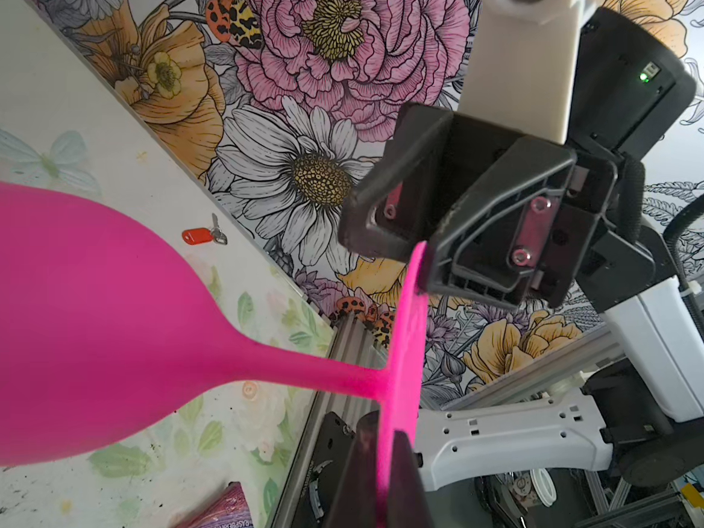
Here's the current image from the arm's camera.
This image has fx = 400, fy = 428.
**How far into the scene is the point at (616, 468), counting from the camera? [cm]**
~39.4 cm

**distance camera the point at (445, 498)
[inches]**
~25.3 in

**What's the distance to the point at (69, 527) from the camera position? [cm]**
~34.3 cm

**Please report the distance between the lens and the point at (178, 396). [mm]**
~120 mm

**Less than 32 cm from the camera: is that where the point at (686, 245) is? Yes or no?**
no

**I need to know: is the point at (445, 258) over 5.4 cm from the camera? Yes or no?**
yes

